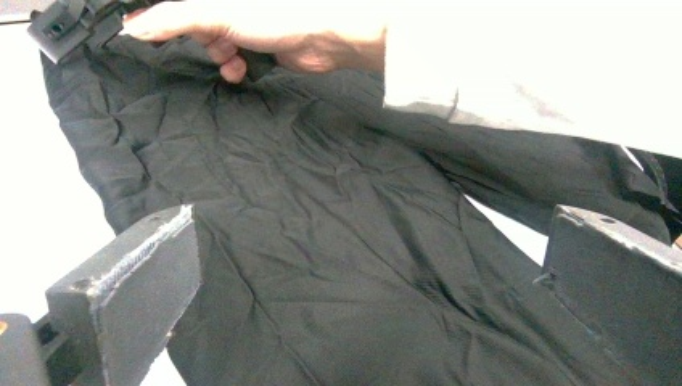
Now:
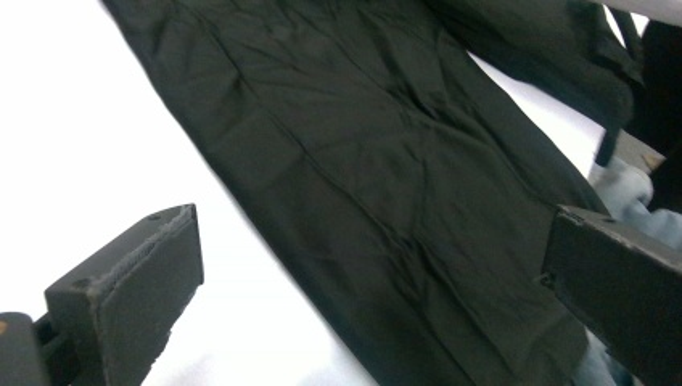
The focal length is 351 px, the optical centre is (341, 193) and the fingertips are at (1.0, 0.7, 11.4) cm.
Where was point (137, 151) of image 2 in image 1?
out of view
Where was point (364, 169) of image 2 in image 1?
out of view
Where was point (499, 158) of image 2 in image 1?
[561, 375]
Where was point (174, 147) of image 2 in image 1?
out of view
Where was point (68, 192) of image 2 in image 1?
out of view
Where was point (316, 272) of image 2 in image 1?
out of view
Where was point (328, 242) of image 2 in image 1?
out of view
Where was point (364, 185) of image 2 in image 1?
out of view
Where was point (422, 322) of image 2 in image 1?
out of view
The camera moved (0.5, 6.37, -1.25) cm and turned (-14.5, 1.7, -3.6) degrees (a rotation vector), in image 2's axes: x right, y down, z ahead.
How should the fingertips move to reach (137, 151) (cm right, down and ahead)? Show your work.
Match in image 1: out of view, so can't triangulate
Estimated depth ≈ 14.2 cm
Right of the camera = (x - centre x) · depth / focal length = (137 - 341) · 14.2 / 351 = -8.3 cm
Down from the camera = (y - centre y) · depth / focal length = (151 - 193) · 14.2 / 351 = -1.7 cm
From the fingertips = (right, down, depth) - fingertips = (-8.3, -1.7, 14.2) - (1.0, 0.7, 11.4) = (-9.3, -2.4, 2.8) cm
Is that point where the fingertips would close? no
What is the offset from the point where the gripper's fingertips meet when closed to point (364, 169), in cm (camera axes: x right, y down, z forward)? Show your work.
Match in image 1: out of view, so can't triangulate
Estimated depth ≈ 16.5 cm
Right of the camera = (x - centre x) · depth / focal length = (364 - 341) · 16.5 / 351 = 1.1 cm
Down from the camera = (y - centre y) · depth / focal length = (169 - 193) · 16.5 / 351 = -1.1 cm
From the fingertips = (right, down, depth) - fingertips = (1.1, -1.1, 16.5) - (1.0, 0.7, 11.4) = (0.1, -1.8, 5.1) cm
Is that point where the fingertips would close? no
